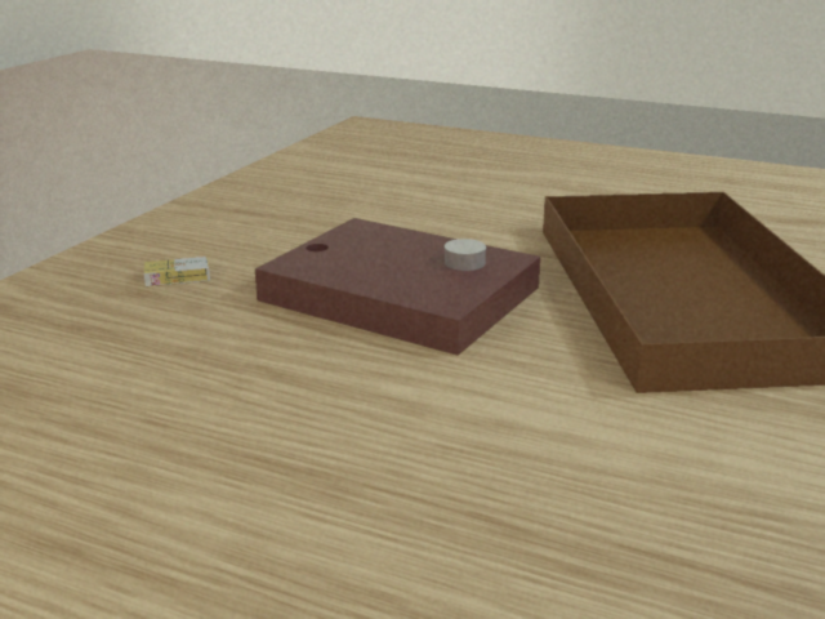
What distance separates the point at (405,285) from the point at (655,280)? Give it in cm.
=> 22.9
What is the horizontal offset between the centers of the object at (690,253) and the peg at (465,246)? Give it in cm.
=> 18.6
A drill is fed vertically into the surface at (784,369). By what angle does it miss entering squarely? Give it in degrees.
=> 90
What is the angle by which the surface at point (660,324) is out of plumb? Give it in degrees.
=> 90
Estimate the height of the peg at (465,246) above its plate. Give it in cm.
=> 1.5
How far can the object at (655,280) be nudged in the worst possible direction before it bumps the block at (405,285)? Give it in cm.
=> 3.1
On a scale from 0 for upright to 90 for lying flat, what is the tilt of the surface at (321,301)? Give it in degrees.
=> 0
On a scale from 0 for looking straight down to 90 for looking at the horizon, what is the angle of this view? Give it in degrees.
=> 65
